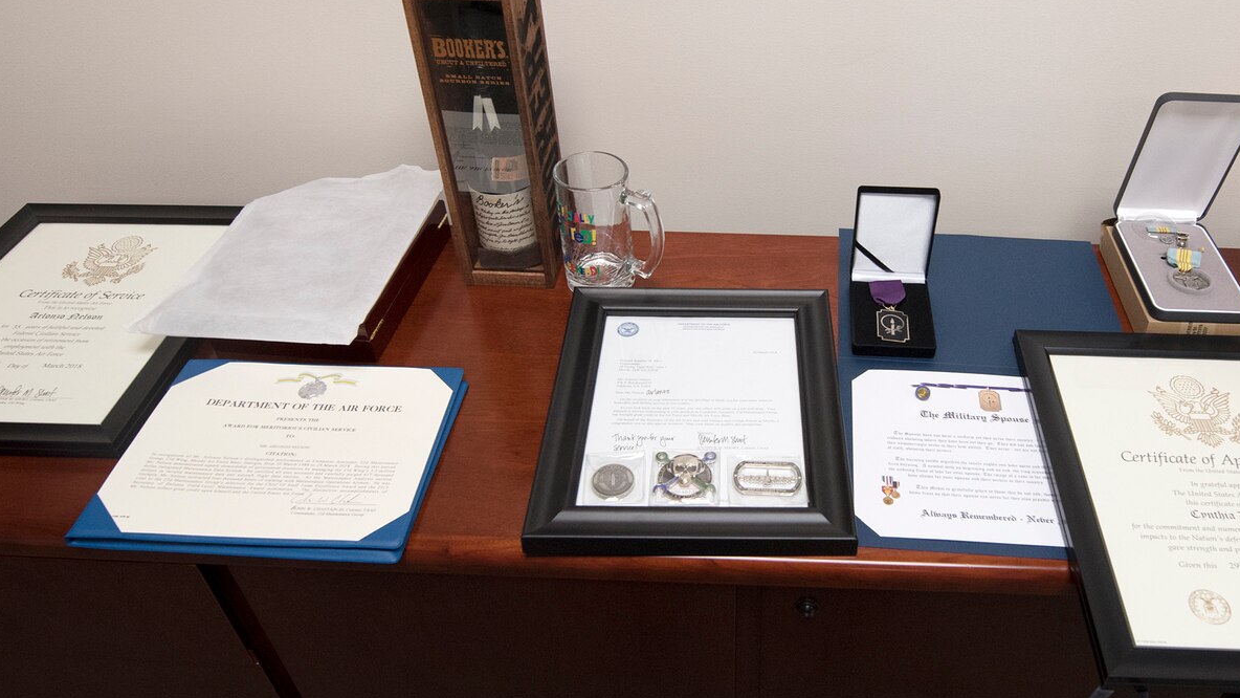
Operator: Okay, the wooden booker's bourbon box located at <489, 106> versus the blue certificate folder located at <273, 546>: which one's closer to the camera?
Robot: the blue certificate folder
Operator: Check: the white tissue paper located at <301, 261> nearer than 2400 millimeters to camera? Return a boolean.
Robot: true
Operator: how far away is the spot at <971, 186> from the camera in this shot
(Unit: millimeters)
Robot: 1225 millimeters
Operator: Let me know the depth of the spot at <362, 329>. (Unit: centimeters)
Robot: 97.7 centimeters
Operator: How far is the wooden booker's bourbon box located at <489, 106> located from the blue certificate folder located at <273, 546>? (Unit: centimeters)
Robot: 43.7 centimeters
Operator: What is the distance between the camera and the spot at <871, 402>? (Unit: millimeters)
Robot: 953 millimeters
